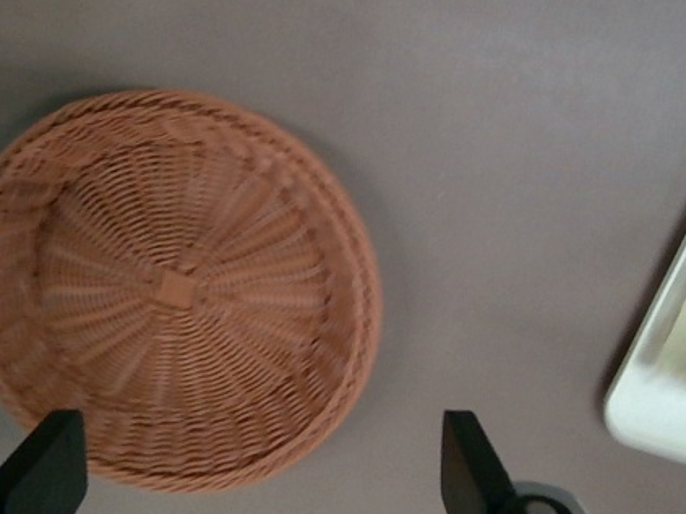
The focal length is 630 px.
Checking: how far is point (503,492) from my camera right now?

11.8 centimetres.

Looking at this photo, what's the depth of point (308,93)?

43.7 centimetres.

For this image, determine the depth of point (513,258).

47.8 centimetres.

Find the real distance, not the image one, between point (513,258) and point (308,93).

19.5 centimetres.

